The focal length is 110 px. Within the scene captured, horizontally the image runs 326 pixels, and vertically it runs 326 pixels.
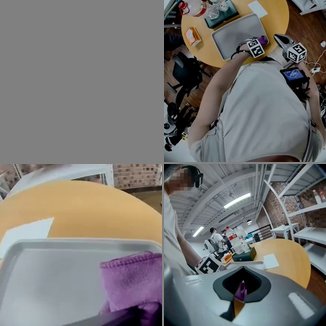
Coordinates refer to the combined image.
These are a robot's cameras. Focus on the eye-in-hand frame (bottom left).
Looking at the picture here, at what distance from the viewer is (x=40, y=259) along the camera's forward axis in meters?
0.194

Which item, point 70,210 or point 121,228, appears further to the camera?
point 70,210

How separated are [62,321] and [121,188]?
5.685ft

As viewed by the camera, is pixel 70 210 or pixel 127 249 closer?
pixel 127 249

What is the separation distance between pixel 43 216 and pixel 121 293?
27.6cm

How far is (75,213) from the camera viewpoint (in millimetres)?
267

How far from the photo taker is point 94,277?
14.3 centimetres

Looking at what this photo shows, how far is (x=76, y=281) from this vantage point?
0.492 ft

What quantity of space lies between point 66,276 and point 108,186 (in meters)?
0.271

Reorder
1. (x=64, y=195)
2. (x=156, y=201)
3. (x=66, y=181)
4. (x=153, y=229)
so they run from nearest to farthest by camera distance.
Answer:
(x=153, y=229)
(x=64, y=195)
(x=66, y=181)
(x=156, y=201)

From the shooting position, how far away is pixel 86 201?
0.946 ft

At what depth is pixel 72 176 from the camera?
2.946ft

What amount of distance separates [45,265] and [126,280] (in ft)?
0.440

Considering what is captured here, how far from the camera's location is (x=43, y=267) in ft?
0.602

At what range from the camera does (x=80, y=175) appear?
0.893m

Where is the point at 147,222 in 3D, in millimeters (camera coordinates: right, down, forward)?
(118, -45, 186)

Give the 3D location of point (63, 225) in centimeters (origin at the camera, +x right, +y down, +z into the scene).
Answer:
(-3.7, -4.0, 25.5)

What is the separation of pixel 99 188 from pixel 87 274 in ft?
0.861

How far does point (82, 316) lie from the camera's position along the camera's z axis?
123 mm

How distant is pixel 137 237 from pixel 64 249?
0.382 ft

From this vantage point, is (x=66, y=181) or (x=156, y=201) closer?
(x=66, y=181)

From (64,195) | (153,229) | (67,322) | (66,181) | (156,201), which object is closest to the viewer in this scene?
(67,322)

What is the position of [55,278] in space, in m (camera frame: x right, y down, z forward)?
(-0.035, 0.043, 0.164)
